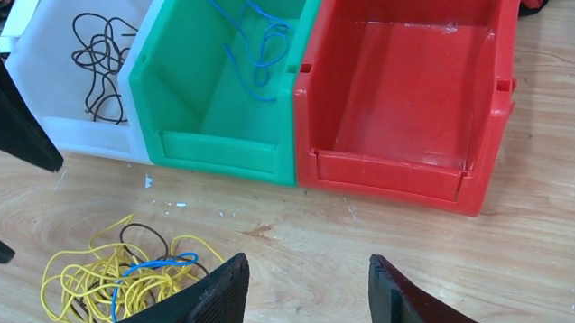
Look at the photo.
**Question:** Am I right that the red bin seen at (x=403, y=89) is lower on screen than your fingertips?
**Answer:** No.

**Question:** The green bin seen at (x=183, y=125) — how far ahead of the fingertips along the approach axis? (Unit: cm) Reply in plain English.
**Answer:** About 17.4 cm, forward only.

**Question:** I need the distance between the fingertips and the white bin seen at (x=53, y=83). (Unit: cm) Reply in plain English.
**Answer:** The white bin seen at (x=53, y=83) is 31.4 cm away.

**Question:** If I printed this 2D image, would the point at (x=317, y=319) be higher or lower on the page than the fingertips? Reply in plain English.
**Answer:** In the 2D image, the point at (x=317, y=319) appears lower than the fingertips.

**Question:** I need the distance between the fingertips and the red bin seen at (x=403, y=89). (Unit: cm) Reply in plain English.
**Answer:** My estimate: 20.7 cm.

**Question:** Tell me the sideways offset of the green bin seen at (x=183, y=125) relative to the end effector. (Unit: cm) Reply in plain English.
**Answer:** Around 10.8 cm left.

